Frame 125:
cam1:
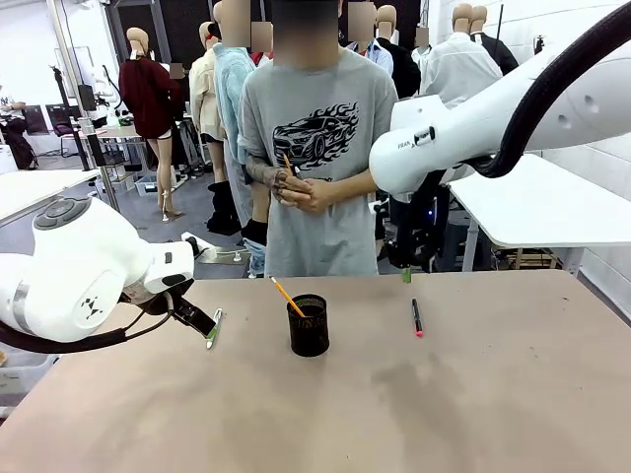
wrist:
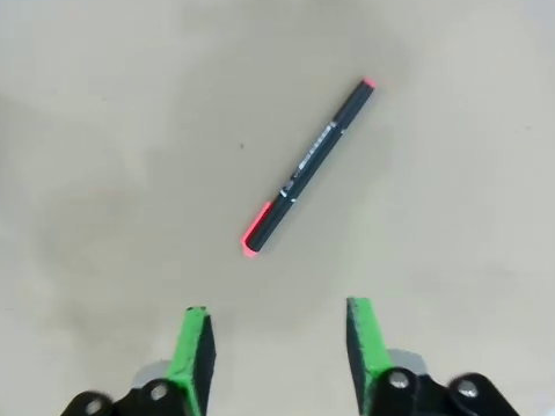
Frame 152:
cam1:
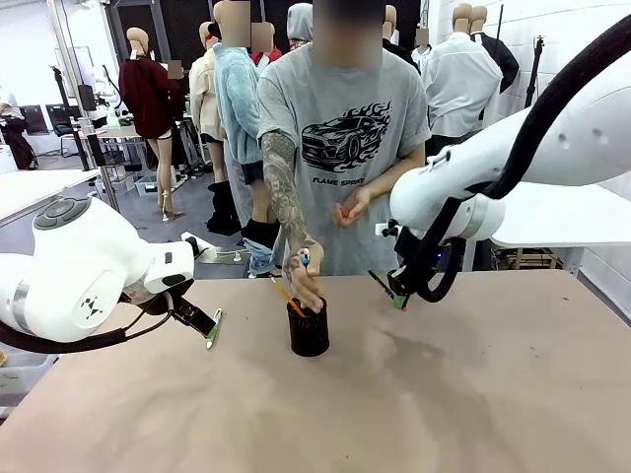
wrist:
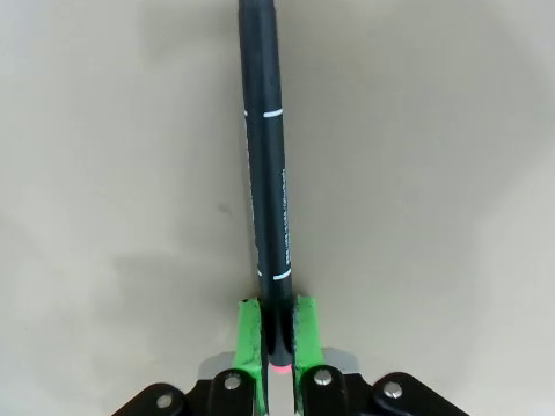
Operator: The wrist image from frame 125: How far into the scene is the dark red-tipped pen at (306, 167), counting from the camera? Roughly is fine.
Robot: ~25 centimetres
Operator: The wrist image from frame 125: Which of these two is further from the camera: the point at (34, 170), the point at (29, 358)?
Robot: the point at (29, 358)
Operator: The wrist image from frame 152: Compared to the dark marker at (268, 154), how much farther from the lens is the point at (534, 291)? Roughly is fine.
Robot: ~3 centimetres
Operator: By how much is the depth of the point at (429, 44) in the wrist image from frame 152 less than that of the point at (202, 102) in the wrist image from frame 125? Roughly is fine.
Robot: 13 centimetres
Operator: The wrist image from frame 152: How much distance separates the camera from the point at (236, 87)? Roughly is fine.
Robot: ~12 centimetres
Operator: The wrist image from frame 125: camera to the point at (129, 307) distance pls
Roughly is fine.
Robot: ~29 centimetres
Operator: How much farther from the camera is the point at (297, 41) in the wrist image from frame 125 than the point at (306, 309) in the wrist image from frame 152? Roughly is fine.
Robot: 9 centimetres
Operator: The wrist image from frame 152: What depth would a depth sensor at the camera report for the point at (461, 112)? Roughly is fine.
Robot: ~12 centimetres
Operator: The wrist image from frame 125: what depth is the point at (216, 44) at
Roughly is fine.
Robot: ~22 centimetres
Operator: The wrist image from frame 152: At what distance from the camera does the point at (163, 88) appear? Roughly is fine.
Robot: ~12 centimetres
